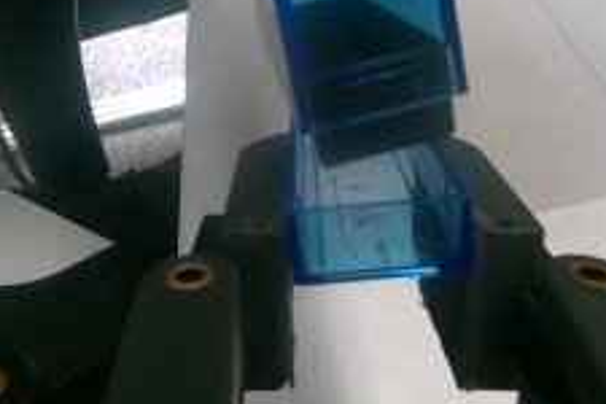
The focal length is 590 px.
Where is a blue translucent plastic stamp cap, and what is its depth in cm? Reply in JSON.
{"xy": [373, 39], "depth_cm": 8.3}
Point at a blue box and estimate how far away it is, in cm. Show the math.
Pixel: (381, 211)
Edges: (286, 207), (472, 207)
Size in the image = 472 − 286 = 186 px
Real size ≈ 2.5 cm
Distance = focal length × real size / size in the image = 590 × 2.5 / 186 = 7.9 cm
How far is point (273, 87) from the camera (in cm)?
30.6
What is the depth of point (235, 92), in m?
0.31
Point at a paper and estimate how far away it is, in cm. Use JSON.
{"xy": [4, 243], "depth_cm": 29.6}
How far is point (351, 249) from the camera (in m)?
0.08
